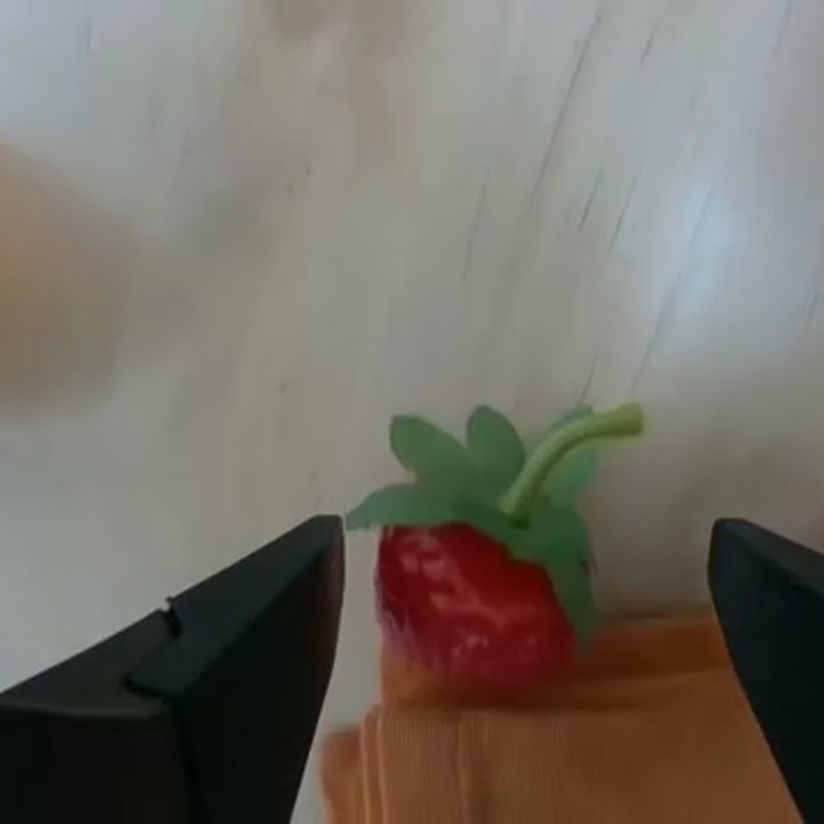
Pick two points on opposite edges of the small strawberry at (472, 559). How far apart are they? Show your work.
Actual size ≈ 4.1 cm
Edges: (445, 675), (507, 419)
Size in the image = √((507 − 445)² + (675 − 419)²) = 263 px
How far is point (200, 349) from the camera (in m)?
0.12
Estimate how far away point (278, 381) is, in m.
0.12
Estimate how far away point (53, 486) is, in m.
0.13
